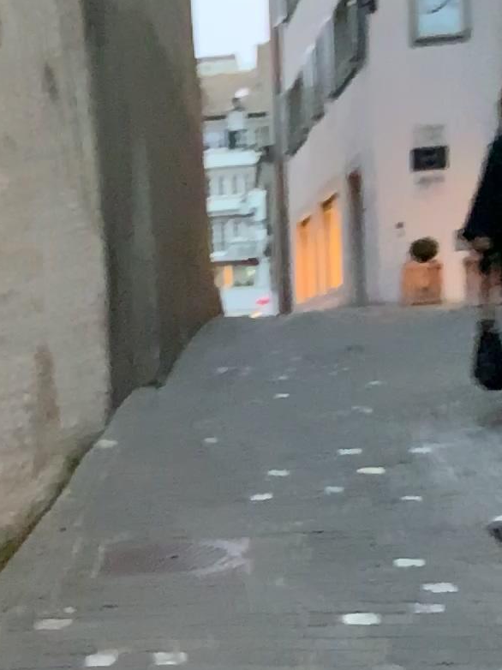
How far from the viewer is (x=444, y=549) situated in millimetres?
4550

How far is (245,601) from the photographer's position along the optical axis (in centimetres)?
404

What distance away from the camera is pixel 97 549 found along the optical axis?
472 cm

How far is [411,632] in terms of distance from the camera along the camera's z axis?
12.2ft
